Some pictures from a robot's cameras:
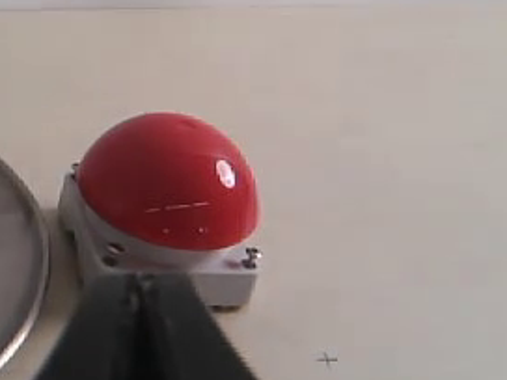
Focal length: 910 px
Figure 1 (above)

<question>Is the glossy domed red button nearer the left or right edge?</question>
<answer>Left.</answer>
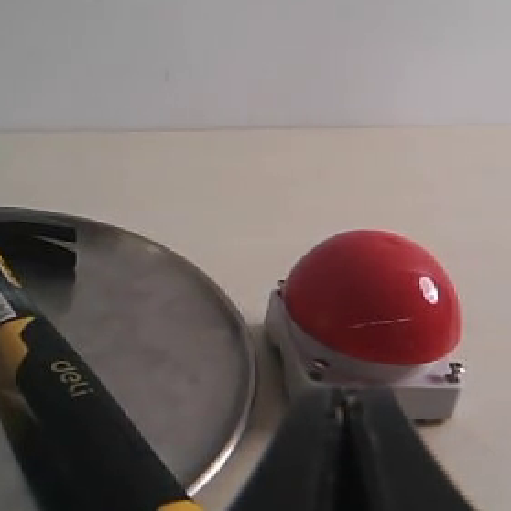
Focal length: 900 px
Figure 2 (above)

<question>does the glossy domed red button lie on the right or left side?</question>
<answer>Right.</answer>
